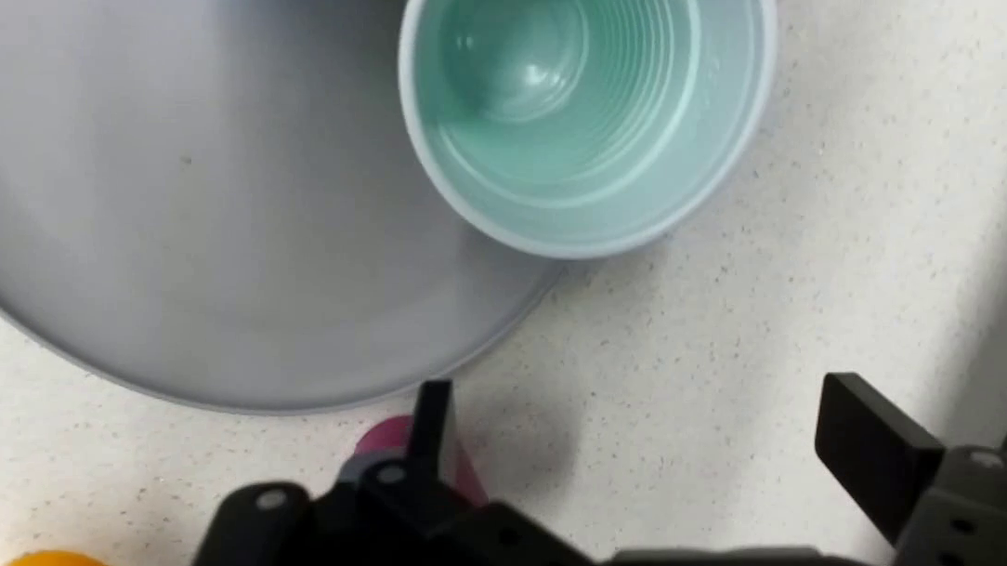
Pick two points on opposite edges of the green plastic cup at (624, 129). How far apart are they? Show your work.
Physical span ≈ 9.0 cm
Edges: (408, 129), (754, 129)
Span in pixels = 754 - 408 = 346 px
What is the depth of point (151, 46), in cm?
24.0
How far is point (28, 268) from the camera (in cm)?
25.8
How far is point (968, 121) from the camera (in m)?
0.33
